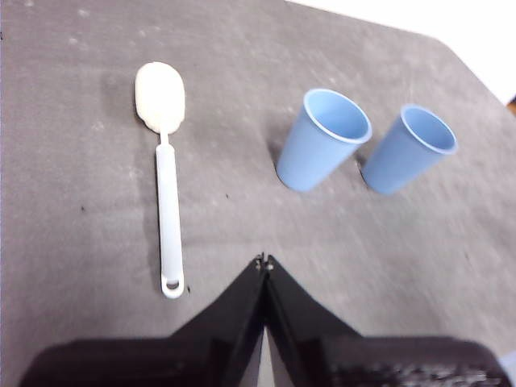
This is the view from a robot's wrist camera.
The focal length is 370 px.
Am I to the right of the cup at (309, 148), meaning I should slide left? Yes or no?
No.
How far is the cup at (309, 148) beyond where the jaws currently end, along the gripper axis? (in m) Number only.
0.277
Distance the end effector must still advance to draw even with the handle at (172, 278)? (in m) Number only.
0.164
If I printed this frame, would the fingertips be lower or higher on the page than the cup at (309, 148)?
Lower.
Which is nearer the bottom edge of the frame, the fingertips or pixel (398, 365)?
Pixel (398, 365).
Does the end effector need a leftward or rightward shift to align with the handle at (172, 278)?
left
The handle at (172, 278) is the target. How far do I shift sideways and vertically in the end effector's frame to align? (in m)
0.081 left; 0.112 down
